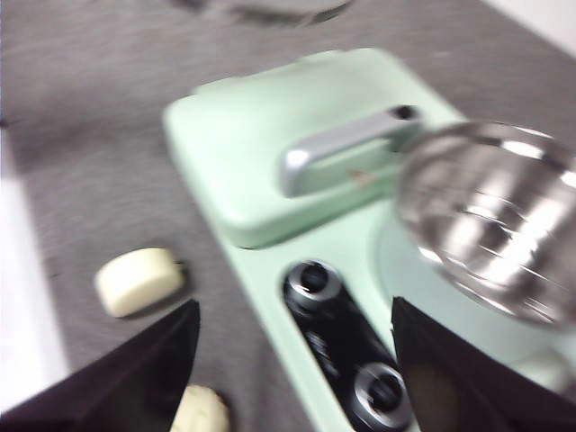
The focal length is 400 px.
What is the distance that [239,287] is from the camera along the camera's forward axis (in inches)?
14.51

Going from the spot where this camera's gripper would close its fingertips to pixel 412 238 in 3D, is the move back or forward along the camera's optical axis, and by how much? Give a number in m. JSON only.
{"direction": "forward", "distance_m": 0.124}

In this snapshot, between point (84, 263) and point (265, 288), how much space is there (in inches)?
7.23

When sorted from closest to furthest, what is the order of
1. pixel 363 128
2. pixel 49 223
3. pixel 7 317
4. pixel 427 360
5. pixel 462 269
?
pixel 427 360 → pixel 462 269 → pixel 363 128 → pixel 7 317 → pixel 49 223

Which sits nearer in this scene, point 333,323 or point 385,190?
point 333,323

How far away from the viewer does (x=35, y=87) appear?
50.8 cm

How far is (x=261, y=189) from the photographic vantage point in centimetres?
32.2

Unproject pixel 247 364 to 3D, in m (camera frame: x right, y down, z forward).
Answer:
(-0.039, 0.121, 0.329)

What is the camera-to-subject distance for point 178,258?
382 millimetres

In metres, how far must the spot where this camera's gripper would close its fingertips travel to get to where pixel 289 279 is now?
0.183

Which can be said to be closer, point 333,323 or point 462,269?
point 462,269

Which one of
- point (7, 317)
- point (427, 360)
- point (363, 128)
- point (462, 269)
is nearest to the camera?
point (427, 360)

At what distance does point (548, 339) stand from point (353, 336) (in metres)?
0.119

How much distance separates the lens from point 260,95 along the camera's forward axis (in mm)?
392

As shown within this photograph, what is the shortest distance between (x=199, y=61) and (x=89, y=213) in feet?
0.887

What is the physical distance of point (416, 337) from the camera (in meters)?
0.100

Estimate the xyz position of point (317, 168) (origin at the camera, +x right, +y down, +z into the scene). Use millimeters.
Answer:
(18, -37, 328)

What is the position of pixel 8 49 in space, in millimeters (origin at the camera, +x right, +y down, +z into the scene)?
(-391, -226, 552)

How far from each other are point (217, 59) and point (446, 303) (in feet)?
1.518

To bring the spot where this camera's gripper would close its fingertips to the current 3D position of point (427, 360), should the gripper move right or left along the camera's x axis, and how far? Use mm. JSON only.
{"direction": "right", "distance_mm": 30}

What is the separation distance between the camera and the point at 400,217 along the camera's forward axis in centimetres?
25.6

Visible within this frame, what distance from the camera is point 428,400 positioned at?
96mm

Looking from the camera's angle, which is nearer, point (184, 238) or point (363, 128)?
point (363, 128)

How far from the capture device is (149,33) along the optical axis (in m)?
0.591

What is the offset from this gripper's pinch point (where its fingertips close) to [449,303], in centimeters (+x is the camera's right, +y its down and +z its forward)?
(9.1, 2.4, 12.0)

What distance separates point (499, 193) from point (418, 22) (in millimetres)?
475

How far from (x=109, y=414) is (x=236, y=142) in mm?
294
